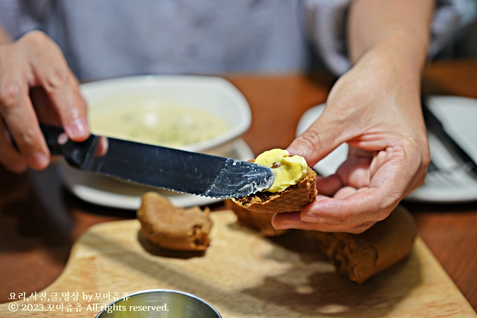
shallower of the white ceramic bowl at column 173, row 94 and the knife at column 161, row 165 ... the knife
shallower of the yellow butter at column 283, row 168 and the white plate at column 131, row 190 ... the yellow butter
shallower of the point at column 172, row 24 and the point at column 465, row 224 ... the point at column 465, row 224
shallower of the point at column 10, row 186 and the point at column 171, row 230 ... the point at column 171, row 230
